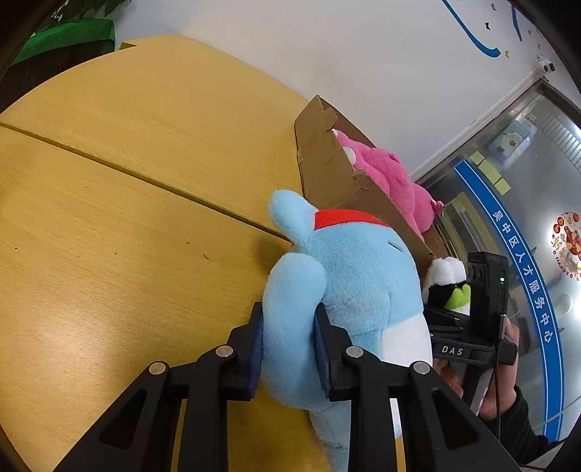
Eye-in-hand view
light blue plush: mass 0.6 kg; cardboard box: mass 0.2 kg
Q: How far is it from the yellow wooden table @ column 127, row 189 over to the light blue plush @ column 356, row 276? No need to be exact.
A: 166 millimeters
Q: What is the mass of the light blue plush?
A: The light blue plush has a mass of 0.6 kg.
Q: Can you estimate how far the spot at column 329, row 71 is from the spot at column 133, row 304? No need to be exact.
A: 946 millimeters
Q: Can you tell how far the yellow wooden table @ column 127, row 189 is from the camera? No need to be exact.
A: 130 millimeters
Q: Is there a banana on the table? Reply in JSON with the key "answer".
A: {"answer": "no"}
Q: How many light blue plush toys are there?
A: Just one
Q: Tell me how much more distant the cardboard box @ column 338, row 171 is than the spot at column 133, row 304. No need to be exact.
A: 118 millimeters
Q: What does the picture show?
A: A black gripper is at a light blue plush toy on a yellow wooden table, with a cardboard box holding something pink and fluffy behind it.
